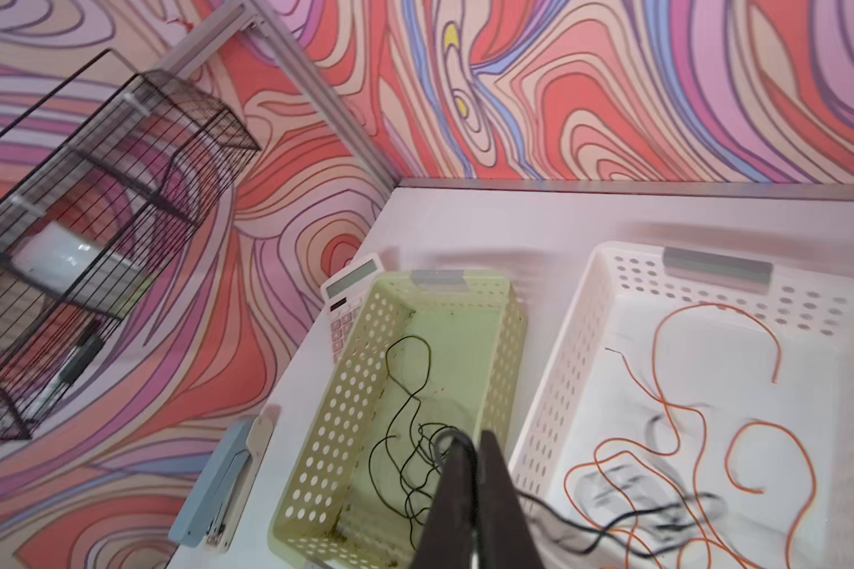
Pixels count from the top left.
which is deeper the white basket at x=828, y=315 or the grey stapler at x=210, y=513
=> The grey stapler, I'd say.
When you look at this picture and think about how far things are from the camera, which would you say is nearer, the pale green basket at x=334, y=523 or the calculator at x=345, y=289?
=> The pale green basket, I think.
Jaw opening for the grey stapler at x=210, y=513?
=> Around 6.7 cm, I'd say.
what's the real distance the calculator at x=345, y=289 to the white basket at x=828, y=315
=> About 58.8 cm, straight-line.
